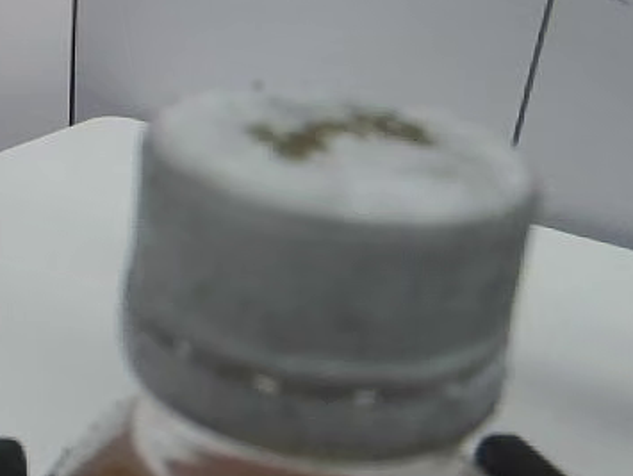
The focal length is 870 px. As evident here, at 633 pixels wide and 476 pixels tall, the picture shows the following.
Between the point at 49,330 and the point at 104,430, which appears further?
the point at 49,330

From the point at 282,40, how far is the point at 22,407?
41.3 cm

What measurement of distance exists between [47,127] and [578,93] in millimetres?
443

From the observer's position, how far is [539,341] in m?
0.478

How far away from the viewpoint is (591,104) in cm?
62.0

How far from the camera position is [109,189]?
584mm

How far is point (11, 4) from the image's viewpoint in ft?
2.258

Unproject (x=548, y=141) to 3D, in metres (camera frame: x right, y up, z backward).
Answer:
(0.161, 0.068, -0.638)

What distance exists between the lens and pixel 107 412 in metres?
0.354

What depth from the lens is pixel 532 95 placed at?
63.2 centimetres

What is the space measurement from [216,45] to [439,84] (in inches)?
7.30

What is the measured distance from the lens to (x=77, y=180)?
0.592 m

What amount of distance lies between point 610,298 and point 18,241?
348 mm

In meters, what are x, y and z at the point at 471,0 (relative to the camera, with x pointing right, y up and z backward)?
(0.106, 0.164, -0.624)

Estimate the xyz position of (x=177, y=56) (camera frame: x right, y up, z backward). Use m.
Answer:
(-0.117, 0.153, -0.730)

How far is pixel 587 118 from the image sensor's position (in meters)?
0.624

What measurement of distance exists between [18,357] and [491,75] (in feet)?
1.298

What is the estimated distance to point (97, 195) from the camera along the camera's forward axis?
0.571m

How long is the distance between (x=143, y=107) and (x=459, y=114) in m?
0.276
